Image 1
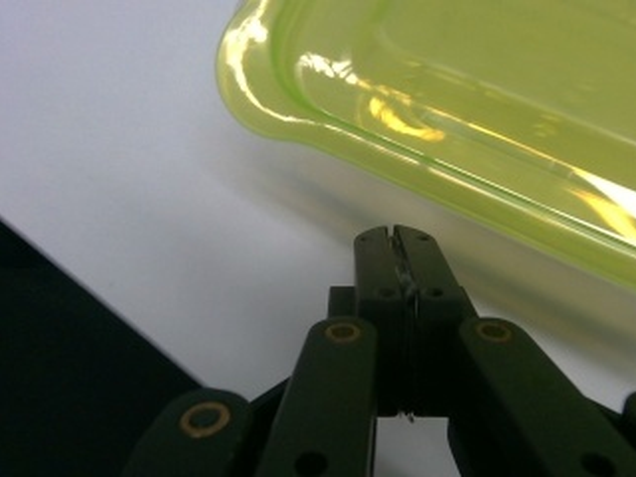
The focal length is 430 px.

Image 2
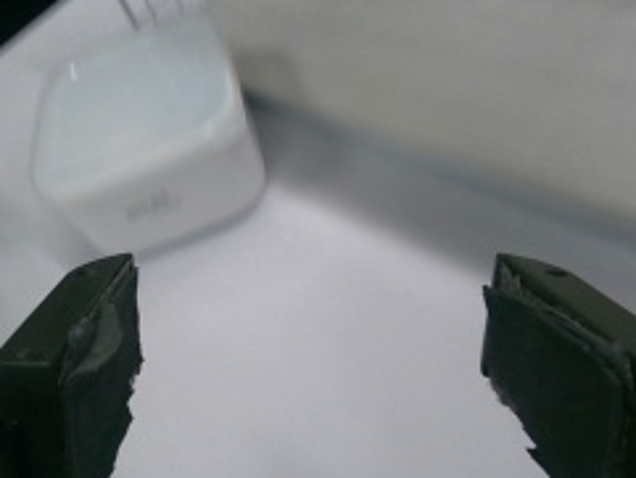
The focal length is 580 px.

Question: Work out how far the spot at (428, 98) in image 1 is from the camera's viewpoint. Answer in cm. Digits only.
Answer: 13.8

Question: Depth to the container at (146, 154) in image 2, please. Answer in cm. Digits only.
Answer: 25.9

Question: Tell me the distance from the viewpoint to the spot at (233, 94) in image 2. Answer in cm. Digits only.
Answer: 27.1

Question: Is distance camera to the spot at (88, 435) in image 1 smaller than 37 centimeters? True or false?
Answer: true

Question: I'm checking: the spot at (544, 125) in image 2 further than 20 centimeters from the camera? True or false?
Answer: true

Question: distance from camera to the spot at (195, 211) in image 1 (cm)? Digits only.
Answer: 14.9

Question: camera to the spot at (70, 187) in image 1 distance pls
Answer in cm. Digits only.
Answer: 15.8

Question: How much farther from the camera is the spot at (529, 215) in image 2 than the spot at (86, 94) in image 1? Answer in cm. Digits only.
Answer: 10.9

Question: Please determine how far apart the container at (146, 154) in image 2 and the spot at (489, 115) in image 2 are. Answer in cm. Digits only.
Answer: 16.6

